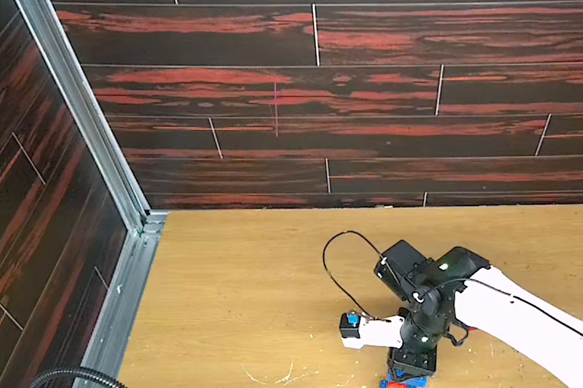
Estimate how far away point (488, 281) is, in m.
0.605
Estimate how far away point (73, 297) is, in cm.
99.8
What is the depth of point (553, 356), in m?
0.535
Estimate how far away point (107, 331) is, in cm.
107.9
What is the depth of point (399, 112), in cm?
102.8
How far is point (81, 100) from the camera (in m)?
0.987
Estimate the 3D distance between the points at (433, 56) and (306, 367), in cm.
61.2
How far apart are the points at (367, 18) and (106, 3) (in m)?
0.429
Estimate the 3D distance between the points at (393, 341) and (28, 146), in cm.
68.2
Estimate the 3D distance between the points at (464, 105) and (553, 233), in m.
0.383
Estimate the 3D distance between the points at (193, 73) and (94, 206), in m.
0.363
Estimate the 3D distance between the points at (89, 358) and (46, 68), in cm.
54.7
